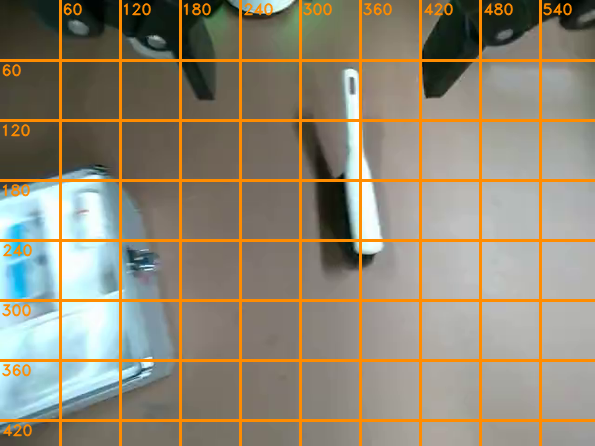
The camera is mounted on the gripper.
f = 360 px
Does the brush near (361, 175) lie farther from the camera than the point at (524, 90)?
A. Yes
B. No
B. No
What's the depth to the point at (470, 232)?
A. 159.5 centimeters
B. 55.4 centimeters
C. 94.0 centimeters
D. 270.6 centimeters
B. 55.4 centimeters
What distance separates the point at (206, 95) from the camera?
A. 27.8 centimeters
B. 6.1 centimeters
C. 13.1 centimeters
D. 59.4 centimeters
C. 13.1 centimeters
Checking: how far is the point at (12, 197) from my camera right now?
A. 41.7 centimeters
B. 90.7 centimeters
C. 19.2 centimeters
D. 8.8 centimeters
A. 41.7 centimeters
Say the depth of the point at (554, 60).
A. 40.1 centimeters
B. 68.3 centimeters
B. 68.3 centimeters
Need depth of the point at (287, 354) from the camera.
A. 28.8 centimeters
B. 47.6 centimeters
B. 47.6 centimeters
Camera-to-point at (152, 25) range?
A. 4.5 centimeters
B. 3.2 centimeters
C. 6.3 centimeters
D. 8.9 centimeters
D. 8.9 centimeters
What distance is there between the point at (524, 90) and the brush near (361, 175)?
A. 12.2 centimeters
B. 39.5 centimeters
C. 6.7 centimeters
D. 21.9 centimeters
B. 39.5 centimeters
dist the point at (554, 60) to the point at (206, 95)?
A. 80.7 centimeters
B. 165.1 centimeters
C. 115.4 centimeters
A. 80.7 centimeters
